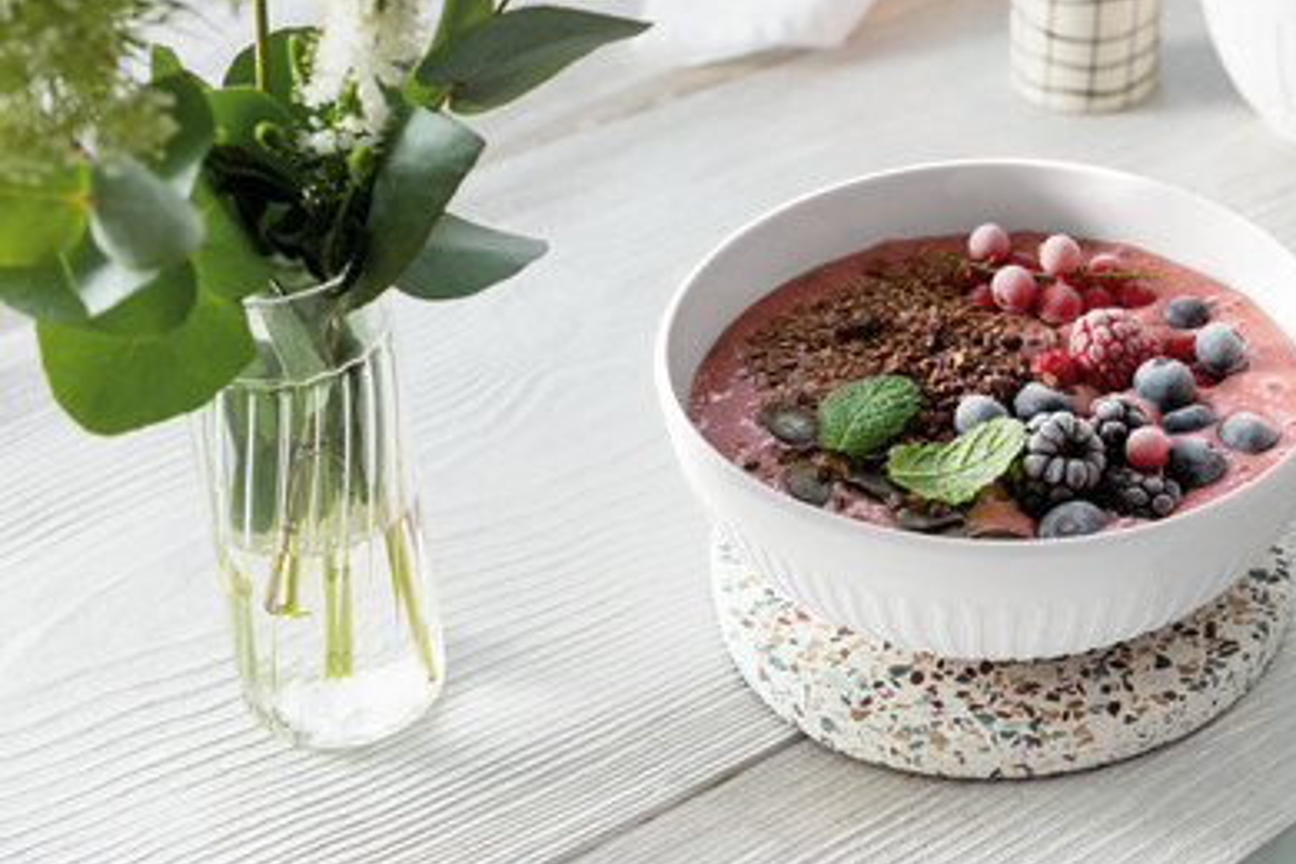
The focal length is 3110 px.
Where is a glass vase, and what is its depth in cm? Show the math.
Position in the image: (320, 526)
Endpoints: (294, 294), (347, 746)
Size in pixels = √((347 - 294)² + (746 - 294)²) = 455 px
Actual size ≈ 10.4 cm
Depth = focal length · actual size / size in pixels = 3110 · 10.4 / 455 = 71.1 cm
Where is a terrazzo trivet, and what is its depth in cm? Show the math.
Position in the image: (995, 692)
Endpoints: (742, 672), (1254, 679)
Size in pixels = √((1254 - 742)² + (679 - 672)²) = 512 px
Actual size ≈ 12.2 cm
Depth = focal length · actual size / size in pixels = 3110 · 12.2 / 512 = 74.1 cm
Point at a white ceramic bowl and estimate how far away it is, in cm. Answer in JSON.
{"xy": [955, 566], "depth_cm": 68.6}
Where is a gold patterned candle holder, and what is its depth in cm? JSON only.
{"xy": [1084, 8], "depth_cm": 97.0}
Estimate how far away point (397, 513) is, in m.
0.722
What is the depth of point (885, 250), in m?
0.811
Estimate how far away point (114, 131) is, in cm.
56.8
